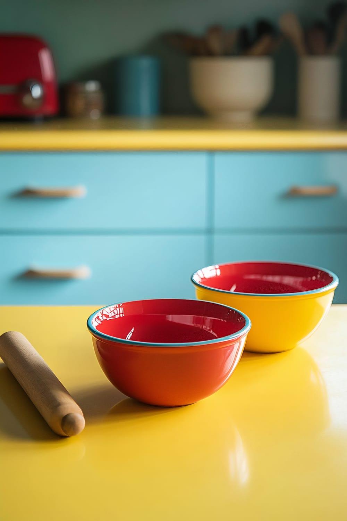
[request] Along the viewing direction, how far away is the utensil holder at [319, 89] in m? No need to be exact.
[reply] 2.4
[request] Range to the white ceramic bowl at [232, 85] in m? No need to be exact.
[reply] 2.4
[request] I'm trying to tell which is farther from the camera, the blue canister or the yellow mixing bowl at [270, 299].
[reply] blue canister
[request] I want to know how far the glass jar with lid is from the camera. Give it in m. No need to be exact.
[reply] 2.5
[request] Is the spot at pixel [184, 23] less than 4.2m from the camera? Yes or no?
[reply] yes
[request] Is the spot at pixel [85, 244] at less than 1m from the camera? Yes or no?
[reply] no
